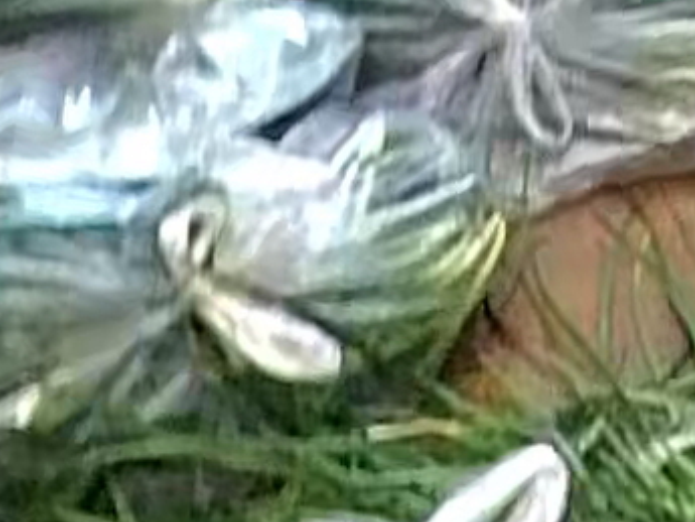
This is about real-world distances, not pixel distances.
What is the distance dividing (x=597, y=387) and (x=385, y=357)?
0.459ft

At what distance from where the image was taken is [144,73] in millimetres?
889

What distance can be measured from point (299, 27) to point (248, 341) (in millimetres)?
296

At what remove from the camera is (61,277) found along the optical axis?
0.792 m

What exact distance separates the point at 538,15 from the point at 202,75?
1.130ft

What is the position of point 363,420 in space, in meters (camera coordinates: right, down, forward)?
(0.010, 0.093, 0.844)

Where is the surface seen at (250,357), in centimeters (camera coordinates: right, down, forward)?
(-5.2, 5.3, 79.9)

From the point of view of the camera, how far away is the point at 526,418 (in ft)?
2.801

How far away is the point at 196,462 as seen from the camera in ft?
2.589

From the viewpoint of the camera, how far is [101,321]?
798 mm

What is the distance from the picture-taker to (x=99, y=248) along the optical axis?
31.47 inches

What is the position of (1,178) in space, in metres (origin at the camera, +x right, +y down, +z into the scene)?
(-0.186, -0.045, 0.801)

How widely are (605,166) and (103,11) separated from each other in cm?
38.9

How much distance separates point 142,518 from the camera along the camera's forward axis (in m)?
0.767

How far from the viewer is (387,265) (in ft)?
2.912

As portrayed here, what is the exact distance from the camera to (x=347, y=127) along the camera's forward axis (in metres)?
0.932
